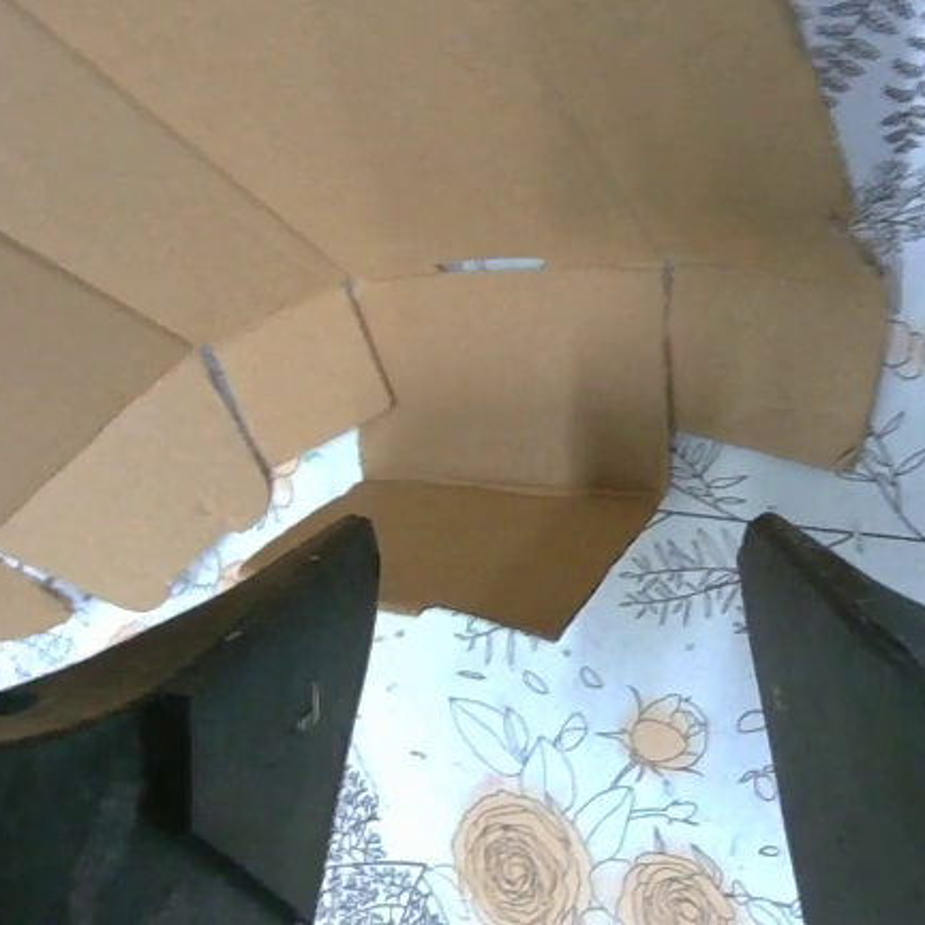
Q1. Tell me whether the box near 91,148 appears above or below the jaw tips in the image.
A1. The box near 91,148 appears above the jaw tips in the image.

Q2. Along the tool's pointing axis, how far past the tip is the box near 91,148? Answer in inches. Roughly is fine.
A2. Only counting the approach direction, the box near 91,148 is forward of the fingertip plane by 3 inches.

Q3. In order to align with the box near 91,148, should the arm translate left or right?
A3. Relative to the gripper, the box near 91,148 is on the left.

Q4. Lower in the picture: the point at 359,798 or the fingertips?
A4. In the picture, the point at 359,798 appears lower than the fingertips.

